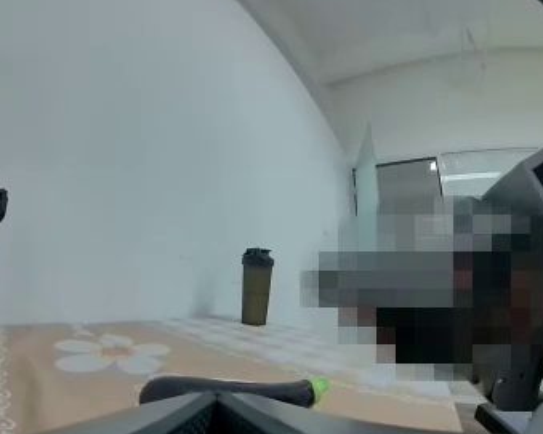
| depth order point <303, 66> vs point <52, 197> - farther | point <303, 66> |
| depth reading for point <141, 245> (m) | 0.532 |
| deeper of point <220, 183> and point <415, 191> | point <415, 191> |
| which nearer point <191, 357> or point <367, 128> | point <191, 357> |
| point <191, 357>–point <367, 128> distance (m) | 2.064 |
